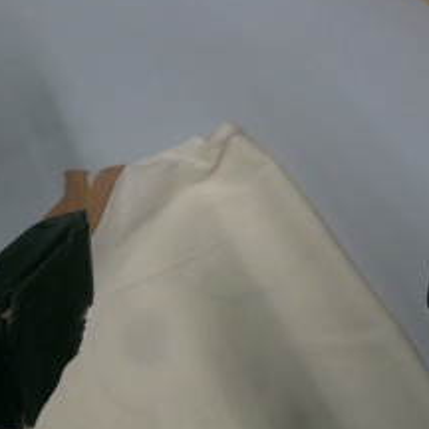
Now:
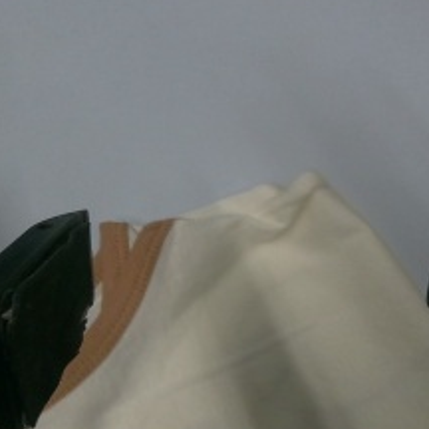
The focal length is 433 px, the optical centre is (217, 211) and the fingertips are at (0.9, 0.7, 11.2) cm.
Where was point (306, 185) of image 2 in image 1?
[226, 132]
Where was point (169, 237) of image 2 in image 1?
[120, 178]
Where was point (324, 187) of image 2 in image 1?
[241, 134]
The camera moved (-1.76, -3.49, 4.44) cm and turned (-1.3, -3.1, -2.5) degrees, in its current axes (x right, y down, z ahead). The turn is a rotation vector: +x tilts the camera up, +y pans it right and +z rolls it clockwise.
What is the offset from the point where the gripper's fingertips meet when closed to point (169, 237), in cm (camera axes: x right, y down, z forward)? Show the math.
In image 1: (120, 178)
Lens distortion: small
With the camera's turn undone = (120, 178) rotated by (1.3, 3.1, 2.5) degrees = (146, 165)
Parallax in y = 165 - 237 = -72 px
Pixels from centre = 165 - 211 = -46 px
Depth = (focal length * move down - pixels from centre * move ahead) / parallax = (433 * (-3.49) - (-46) * 4.44) / (-72) = (-1511.17 - (-204.24)) / (-72) = -1306.93 / (-72) = 18.2 cm
Right of the camera = (x - centre x) * depth / focal length = (169 - 217) * 18.2 / 433 = -2.0 cm
Down from the camera = (y - centre y) * depth / focal length = (237 - 211) * 18.2 / 433 = 1.1 cm
From the fingertips = (right, down, depth) - fingertips = (-2.0, 1.1, 18.2) - (0.9, 0.7, 11.2) = (-2.9, 0.4, 7.0) cm
Between the fingers? no
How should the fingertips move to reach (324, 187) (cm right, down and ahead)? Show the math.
In image 1: (241, 134)
Lens distortion: small
With the camera's turn undone = (241, 134) rotated by (1.3, 3.1, 2.5) degrees = (268, 125)
Parallax in y = 125 - 187 = -62 px
Pixels from centre = 125 - 211 = -86 px
Depth = (focal length * move down - pixels from centre * move ahead) / parallax = (433 * (-3.49) - (-86) * 4.44) / (-62) = (-1511.17 - (-381.84)) / (-62) = -1129.33 / (-62) = 18.2 cm
Right of the camera = (x - centre x) * depth / focal length = (324 - 217) * 18.2 / 433 = 4.5 cm
Down from the camera = (y - centre y) * depth / focal length = (187 - 211) * 18.2 / 433 = -1.0 cm
From the fingertips = (right, down, depth) - fingertips = (4.5, -1.0, 18.2) - (0.9, 0.7, 11.2) = (3.6, -1.7, 7.0) cm
Between the fingers? no
